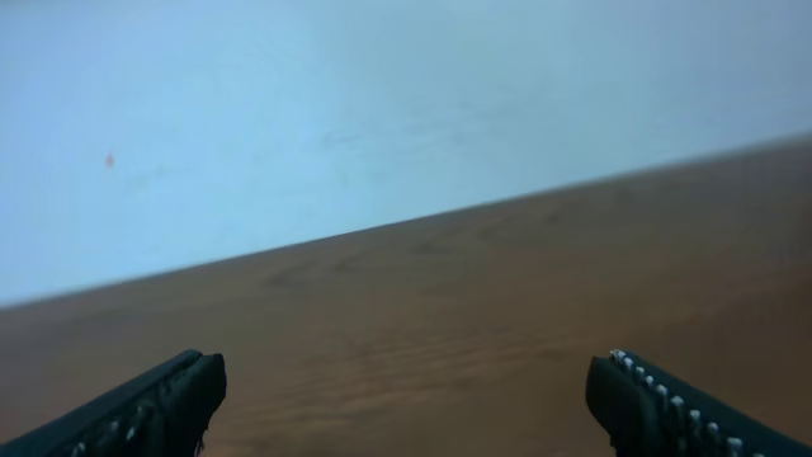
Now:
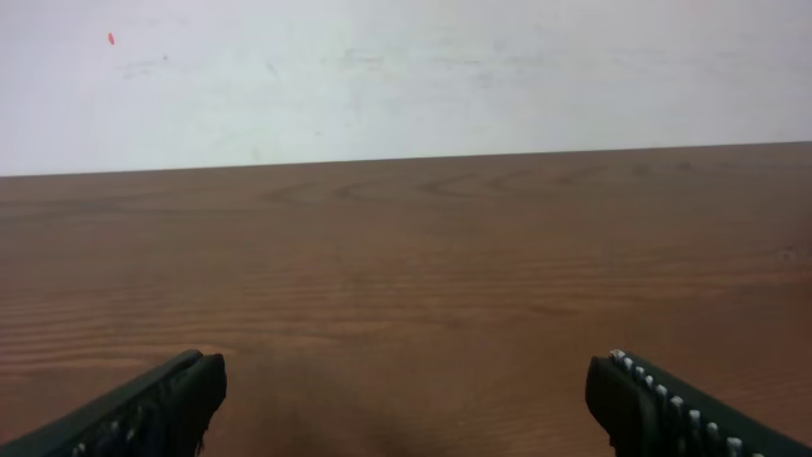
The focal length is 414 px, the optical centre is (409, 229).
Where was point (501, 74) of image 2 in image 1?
[473, 130]
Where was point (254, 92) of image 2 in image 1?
[245, 184]
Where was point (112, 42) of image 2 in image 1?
[110, 162]
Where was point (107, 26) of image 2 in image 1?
[104, 147]
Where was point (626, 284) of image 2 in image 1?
[626, 315]
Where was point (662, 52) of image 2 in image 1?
[620, 86]
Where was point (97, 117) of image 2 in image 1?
[100, 230]
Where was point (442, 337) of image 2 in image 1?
[452, 399]
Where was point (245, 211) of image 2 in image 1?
[248, 299]
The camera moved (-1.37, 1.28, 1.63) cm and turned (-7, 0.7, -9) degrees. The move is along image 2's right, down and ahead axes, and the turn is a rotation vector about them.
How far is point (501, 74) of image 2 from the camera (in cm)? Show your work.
Same point in image 1: (473, 130)
Lens distortion: small
Corrected for the turn = (473, 130) rotated by (7, -0.7, 9) degrees = (489, 87)
Shift in y = 87 − 74 = 13 px
Pixels from centre = 87 − 229 = -142 px
Depth = (focal length × move down − pixels from centre × move ahead) ÷ shift = (414 × 1.28 − (-142) × 1.63) ÷ 13 = (529.92 − (-231.46)) ÷ 13 = 761.38 ÷ 13 = 58.6 cm
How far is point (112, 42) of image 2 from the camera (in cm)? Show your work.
Same point in image 1: (110, 162)
Lens distortion: small
Corrected for the turn = (110, 162) rotated by (7, -0.7, 9) degrees = (110, 59)
Shift in y = 59 − 42 = 17 px
Pixels from centre = 59 − 229 = -170 px
Depth = (focal length × move down − pixels from centre × move ahead) ÷ shift = (414 × 1.28 − (-170) × 1.63) ÷ 17 = (529.92 − (-277.1)) ÷ 17 = 807.02 ÷ 17 = 47.5 cm
